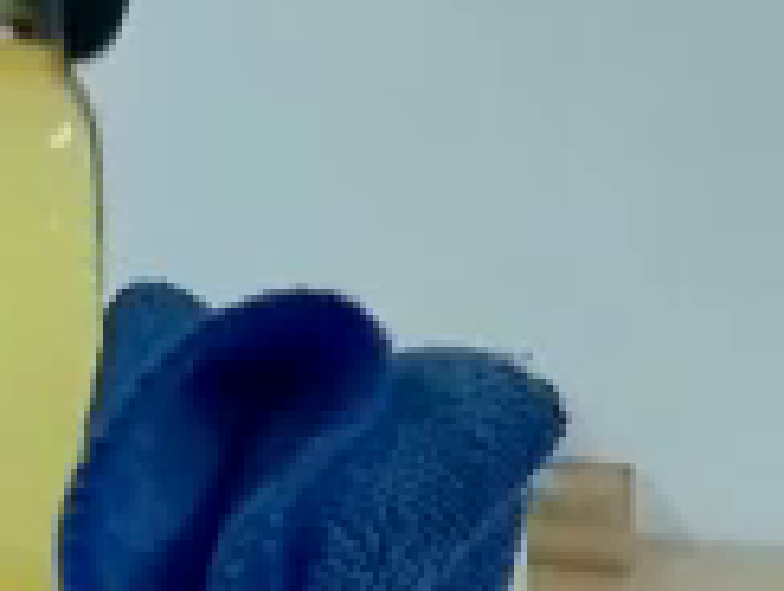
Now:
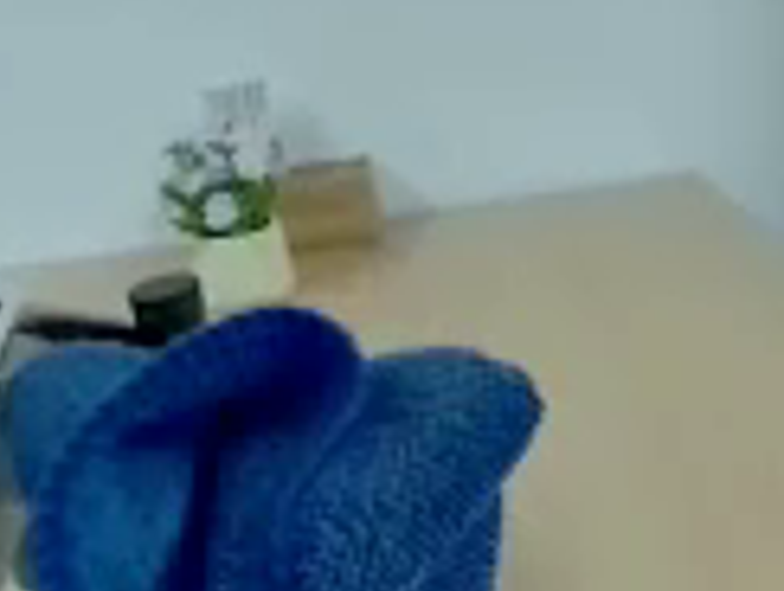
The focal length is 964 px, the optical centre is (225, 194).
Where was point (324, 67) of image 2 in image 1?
[600, 350]
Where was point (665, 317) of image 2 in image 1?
out of view
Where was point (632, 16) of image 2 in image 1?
out of view
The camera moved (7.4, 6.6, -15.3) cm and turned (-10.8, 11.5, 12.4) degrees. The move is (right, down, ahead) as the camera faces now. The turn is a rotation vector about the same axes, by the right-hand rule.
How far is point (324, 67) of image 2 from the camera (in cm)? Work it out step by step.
Match in image 1: (600, 350)
Lens distortion: too large to triangulate
Depth by eye: about 119.1 cm
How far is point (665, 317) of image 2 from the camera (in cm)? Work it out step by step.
Match in image 1: out of view, so can't triangulate
Depth by eye: about 75.6 cm
